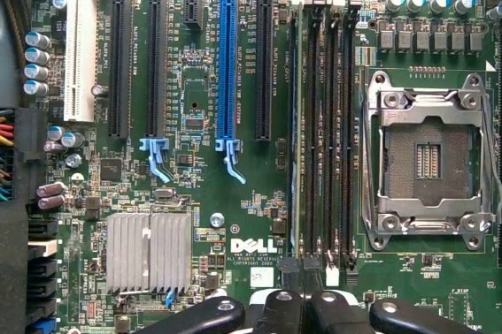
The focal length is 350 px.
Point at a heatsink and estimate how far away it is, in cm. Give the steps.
Pixel: (148, 246)
Edges: (106, 252), (190, 252)
Size in pixels = 190 - 106 = 84 px
Actual size ≈ 4.6 cm
Depth = focal length × actual size / size in pixels = 350 × 4.6 / 84 = 19.2 cm
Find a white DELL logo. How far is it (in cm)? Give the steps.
Pixel: (252, 246)
Edges: (231, 246), (273, 246)
Size in pixels = 273 - 231 = 42 px
Actual size ≈ 2.4 cm
Depth = focal length × actual size / size in pixels = 350 × 2.4 / 42 = 20.0 cm
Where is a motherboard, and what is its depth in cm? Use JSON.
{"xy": [280, 100], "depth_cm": 20.5}
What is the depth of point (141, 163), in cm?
20.2
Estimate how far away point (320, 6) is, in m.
0.188
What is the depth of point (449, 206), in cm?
20.0
